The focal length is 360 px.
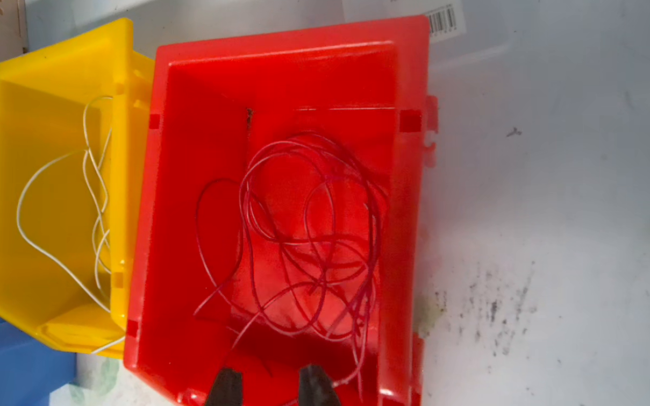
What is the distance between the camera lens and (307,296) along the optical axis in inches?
8.49

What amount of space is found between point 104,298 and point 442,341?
230 mm

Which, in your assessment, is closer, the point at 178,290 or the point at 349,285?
the point at 178,290

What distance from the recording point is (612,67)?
0.184m

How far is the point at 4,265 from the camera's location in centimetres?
19.8

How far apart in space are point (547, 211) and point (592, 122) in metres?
0.042

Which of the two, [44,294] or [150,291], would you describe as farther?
[44,294]

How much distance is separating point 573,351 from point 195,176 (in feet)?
0.621

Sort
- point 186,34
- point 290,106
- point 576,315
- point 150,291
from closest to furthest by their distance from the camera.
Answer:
1. point 150,291
2. point 576,315
3. point 290,106
4. point 186,34

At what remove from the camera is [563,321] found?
0.187 m

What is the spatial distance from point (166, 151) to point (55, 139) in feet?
0.447

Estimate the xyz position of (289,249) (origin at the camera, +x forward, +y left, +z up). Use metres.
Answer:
(0.219, 0.023, -0.025)

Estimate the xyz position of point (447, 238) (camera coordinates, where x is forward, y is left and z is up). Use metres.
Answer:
(0.200, -0.059, -0.016)

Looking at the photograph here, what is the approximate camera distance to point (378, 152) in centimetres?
20.7

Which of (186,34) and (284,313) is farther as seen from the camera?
(186,34)

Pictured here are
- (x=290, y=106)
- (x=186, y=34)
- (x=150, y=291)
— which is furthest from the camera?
(x=186, y=34)

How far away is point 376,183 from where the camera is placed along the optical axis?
0.679 feet

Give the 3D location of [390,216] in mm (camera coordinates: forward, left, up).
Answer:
(130, -21, -4)

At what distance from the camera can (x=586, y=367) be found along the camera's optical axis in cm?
18.5

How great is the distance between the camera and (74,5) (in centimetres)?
28.4

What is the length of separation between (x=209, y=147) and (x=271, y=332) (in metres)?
0.109

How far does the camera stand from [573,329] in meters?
0.186
